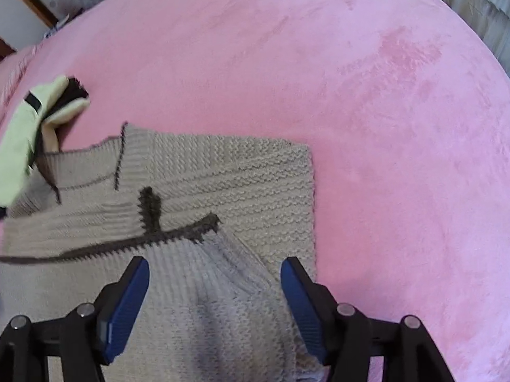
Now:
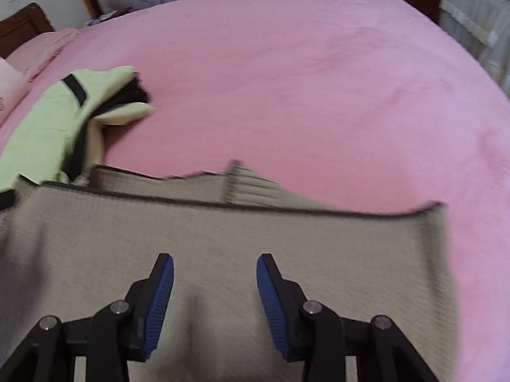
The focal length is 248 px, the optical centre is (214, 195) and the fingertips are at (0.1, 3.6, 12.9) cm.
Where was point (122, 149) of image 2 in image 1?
[70, 139]
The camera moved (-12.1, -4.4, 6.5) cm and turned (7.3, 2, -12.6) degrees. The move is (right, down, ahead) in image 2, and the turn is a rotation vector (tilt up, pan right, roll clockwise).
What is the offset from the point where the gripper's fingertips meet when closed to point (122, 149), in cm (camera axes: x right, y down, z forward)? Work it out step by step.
In image 1: (70, 139)
Lens distortion: too large to triangulate
Depth ≈ 32.0 cm
Right of the camera ≈ -12.6 cm
Down from the camera ≈ -6.3 cm
Offset = (right, down, depth) − fingertips = (-12.6, -6.3, 32.0) − (0.1, 3.6, 12.9) = (-12.7, -9.9, 19.1) cm
Between the fingers? no
